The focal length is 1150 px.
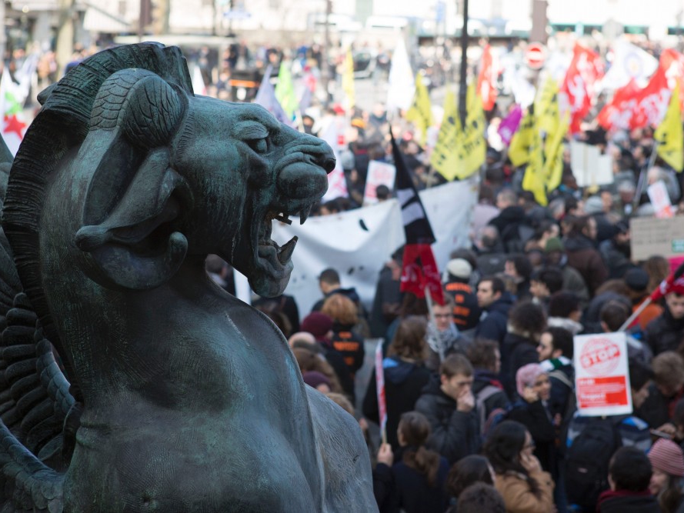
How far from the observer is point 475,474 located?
16.8ft

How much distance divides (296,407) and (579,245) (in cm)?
930

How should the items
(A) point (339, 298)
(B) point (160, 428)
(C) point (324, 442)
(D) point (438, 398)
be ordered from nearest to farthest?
1. (B) point (160, 428)
2. (C) point (324, 442)
3. (D) point (438, 398)
4. (A) point (339, 298)

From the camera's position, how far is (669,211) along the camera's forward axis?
13.4 m

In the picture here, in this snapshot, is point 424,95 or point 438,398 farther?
point 424,95

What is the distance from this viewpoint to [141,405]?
2160 millimetres

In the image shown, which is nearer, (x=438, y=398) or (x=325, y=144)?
(x=325, y=144)

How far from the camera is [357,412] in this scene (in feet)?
23.5

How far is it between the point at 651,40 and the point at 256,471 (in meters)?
53.2

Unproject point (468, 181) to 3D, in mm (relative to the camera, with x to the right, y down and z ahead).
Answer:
(1317, -782, 11952)

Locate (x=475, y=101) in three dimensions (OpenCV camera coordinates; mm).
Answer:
(1712, -1999, 14822)

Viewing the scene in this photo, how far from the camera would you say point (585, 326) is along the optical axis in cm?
887

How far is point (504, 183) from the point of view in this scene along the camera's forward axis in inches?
682

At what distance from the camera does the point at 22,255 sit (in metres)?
2.29

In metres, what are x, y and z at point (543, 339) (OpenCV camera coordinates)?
(1.28, 0.53, 7.31)

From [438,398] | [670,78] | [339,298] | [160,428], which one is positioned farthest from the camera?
[670,78]

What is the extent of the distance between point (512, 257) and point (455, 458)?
14.8 ft

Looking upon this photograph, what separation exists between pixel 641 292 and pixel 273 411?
7.78 meters

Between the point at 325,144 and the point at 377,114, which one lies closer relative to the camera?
the point at 325,144

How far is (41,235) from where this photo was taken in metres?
2.18

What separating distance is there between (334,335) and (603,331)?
74.1 inches

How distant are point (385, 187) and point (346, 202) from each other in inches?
23.9

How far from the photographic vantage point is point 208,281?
2318mm
